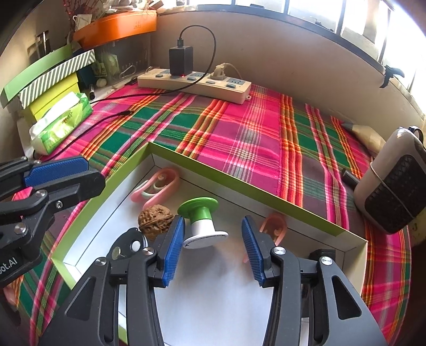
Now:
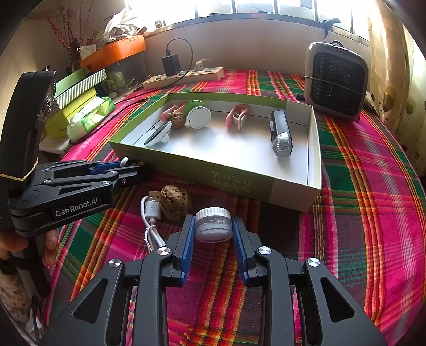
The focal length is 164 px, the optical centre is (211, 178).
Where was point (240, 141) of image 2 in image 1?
[258, 295]
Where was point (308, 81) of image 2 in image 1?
[375, 182]
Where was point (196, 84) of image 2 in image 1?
[210, 103]
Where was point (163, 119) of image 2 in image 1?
[141, 200]
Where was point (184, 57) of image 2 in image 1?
[202, 51]
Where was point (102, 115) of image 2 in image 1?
[71, 126]
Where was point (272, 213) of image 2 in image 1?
out of view
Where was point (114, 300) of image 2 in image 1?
on the gripper
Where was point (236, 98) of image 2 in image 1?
[279, 205]
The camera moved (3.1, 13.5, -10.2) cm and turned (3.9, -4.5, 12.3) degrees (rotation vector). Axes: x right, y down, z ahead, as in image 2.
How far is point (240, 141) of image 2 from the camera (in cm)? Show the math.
Match in image 1: (258, 295)
Lens distortion: too large to triangulate
Depth ~ 19.6 cm
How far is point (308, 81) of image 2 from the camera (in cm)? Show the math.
Match in image 1: (375, 182)
Lens distortion: too large to triangulate
Depth ~ 20.7 cm
